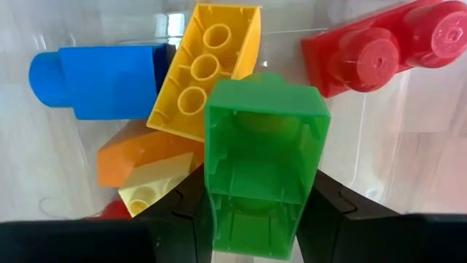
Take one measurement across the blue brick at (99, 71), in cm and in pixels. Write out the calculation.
Physical size: about 3.3 cm
Endpoints: (98, 46), (101, 119)
Size in the image = sqrt((101 - 98)^2 + (119 - 46)^2) = 73 px
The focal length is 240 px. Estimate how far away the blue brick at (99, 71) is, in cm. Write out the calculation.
Distance = focal length * physical size / size in the image = 240 * 3.3 / 73 = 10.8 cm
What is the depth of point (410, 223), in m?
0.039
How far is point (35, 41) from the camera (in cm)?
12.5
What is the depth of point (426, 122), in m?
0.155
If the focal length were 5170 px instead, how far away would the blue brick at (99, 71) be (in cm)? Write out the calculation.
Distance = focal length * physical size / size in the image = 5170 * 3.3 / 73 = 233.7 cm
